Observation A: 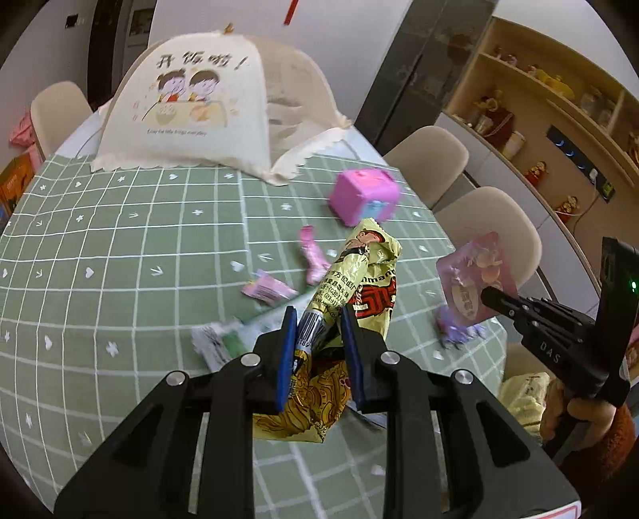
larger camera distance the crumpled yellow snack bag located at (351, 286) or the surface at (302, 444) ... The surface at (302, 444)
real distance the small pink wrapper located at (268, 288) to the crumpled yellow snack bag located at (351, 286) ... 15 centimeters
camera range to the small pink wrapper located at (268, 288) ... 26 centimeters
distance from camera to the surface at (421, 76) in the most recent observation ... 118 centimeters
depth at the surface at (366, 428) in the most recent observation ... 21 centimeters
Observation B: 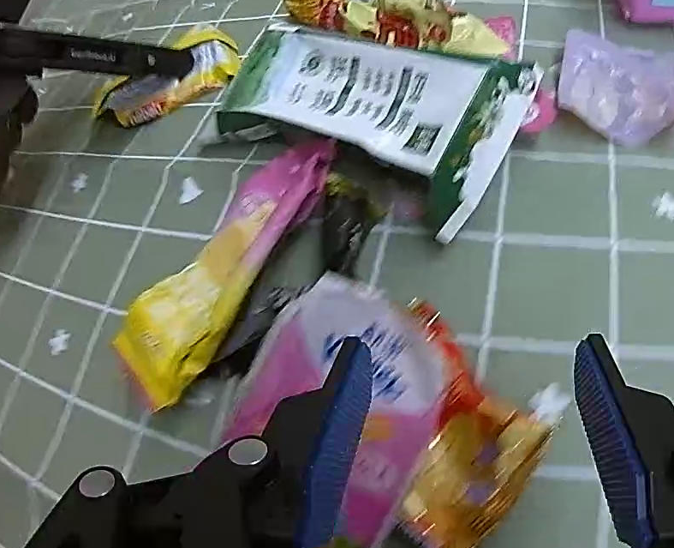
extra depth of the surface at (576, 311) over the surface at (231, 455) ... 11 centimeters
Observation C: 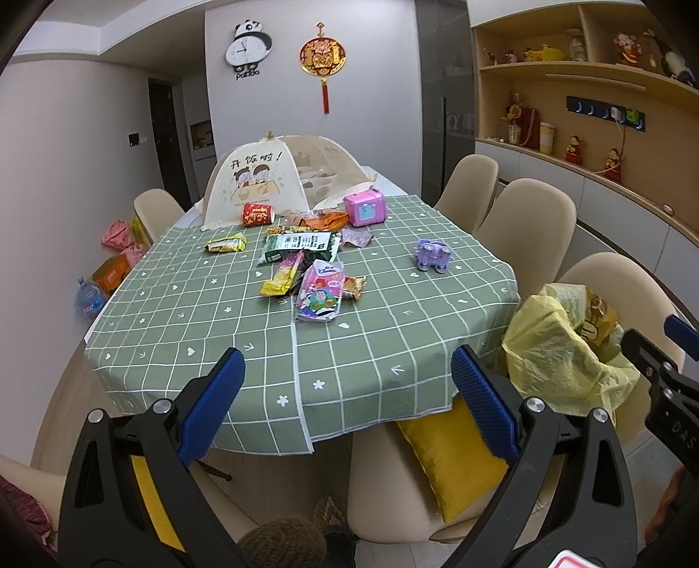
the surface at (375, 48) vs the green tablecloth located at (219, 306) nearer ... The green tablecloth located at (219, 306)
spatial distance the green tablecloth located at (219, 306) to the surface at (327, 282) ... 20 centimeters
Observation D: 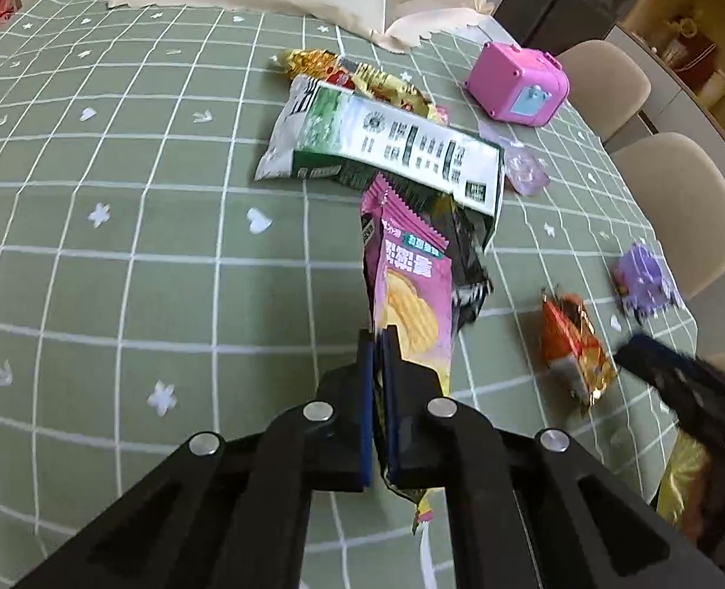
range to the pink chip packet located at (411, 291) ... 15 centimeters
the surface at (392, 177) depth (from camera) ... 21 centimeters
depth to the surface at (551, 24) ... 113 centimeters
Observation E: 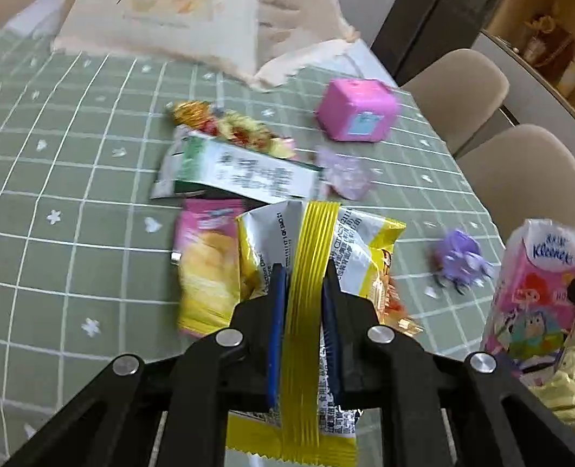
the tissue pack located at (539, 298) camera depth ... 18 centimeters
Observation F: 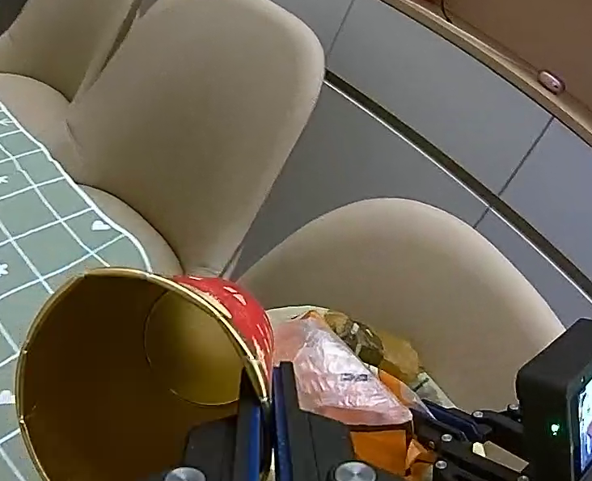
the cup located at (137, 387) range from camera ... 14 centimeters
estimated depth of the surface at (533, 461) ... 20 centimeters
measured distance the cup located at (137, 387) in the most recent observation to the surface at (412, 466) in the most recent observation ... 19 centimeters
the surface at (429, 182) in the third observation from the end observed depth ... 21 centimeters
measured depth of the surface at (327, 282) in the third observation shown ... 42 centimeters
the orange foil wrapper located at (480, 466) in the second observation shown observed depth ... 16 centimeters
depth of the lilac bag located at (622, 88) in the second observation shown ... 24 centimeters
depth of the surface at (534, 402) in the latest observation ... 20 centimeters
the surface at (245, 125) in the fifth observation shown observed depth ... 37 centimeters
